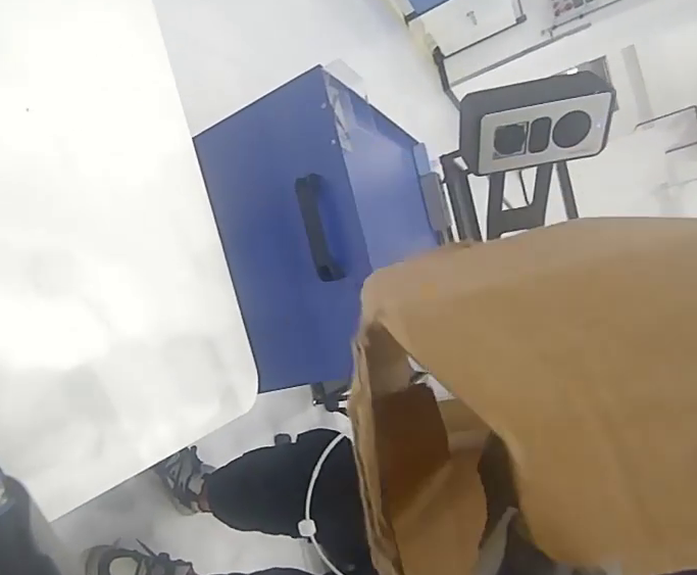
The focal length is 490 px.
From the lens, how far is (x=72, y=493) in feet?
1.129

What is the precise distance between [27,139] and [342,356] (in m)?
0.438

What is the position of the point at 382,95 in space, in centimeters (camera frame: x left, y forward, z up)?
(-24.7, 413.5, 148.2)

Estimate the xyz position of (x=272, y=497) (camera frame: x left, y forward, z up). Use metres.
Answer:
(0.149, 0.939, -0.426)

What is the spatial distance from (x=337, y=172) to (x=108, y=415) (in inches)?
16.51

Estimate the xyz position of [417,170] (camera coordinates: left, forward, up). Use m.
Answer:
(-0.145, 1.130, 0.248)

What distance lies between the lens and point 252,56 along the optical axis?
2.386 meters

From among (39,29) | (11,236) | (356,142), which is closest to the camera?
(11,236)

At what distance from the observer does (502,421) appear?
0.302 feet

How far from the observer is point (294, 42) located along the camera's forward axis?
287.8 centimetres

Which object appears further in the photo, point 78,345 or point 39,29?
point 39,29

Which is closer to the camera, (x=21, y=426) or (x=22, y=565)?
(x=22, y=565)

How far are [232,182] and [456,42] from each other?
6152 millimetres

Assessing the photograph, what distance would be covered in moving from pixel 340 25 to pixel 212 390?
12.108ft

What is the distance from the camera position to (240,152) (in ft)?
2.308

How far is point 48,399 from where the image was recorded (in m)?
0.351

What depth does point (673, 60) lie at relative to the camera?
652.3cm

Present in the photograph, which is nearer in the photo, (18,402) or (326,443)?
(18,402)

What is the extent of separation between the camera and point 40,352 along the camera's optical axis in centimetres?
35.7

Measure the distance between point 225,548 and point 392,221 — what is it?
1.117m

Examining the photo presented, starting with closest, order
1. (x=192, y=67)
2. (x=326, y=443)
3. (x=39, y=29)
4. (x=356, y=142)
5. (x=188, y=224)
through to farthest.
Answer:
(x=39, y=29)
(x=188, y=224)
(x=356, y=142)
(x=326, y=443)
(x=192, y=67)

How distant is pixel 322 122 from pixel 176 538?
1.126m

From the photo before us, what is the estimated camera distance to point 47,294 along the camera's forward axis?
37.8cm
